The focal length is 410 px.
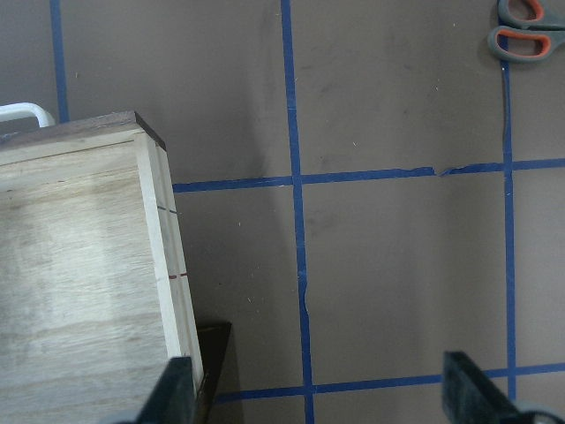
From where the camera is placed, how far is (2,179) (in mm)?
320

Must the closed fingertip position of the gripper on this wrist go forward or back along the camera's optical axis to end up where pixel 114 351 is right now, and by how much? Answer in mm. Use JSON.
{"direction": "forward", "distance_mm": 170}

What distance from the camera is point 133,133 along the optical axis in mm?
298

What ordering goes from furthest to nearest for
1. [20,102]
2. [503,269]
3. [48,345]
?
[503,269]
[20,102]
[48,345]

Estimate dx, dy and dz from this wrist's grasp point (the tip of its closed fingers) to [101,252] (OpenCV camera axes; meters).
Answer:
(-0.162, -0.026, 0.177)

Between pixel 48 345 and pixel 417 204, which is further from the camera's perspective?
pixel 417 204

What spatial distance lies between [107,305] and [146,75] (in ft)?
0.80

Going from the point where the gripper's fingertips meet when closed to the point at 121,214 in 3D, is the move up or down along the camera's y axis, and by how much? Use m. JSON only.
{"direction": "up", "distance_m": 0.057}

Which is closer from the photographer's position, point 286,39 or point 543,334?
point 286,39

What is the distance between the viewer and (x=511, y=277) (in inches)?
18.44

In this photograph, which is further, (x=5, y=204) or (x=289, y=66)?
(x=289, y=66)

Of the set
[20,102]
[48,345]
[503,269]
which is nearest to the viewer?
[48,345]

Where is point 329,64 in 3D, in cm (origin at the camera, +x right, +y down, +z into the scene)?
(5.0, -16.1, 44.3)

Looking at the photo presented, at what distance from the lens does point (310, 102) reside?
0.45 meters

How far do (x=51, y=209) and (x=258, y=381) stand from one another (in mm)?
282

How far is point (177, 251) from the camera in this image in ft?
1.08

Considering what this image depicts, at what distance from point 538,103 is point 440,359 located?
1.017 ft

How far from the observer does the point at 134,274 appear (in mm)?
336

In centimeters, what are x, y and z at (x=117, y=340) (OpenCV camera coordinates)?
(-13.4, 10.3, 33.2)

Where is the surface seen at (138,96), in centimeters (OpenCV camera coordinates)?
(-15.5, -12.5, 43.7)

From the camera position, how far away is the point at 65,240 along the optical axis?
338 millimetres

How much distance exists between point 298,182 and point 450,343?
10.01 inches

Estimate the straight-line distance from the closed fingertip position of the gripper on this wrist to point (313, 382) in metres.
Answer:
0.34

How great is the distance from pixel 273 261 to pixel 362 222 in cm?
10.8

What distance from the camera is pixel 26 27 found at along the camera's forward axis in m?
0.43

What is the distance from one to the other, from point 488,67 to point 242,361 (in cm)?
42.7

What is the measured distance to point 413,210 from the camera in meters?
0.46
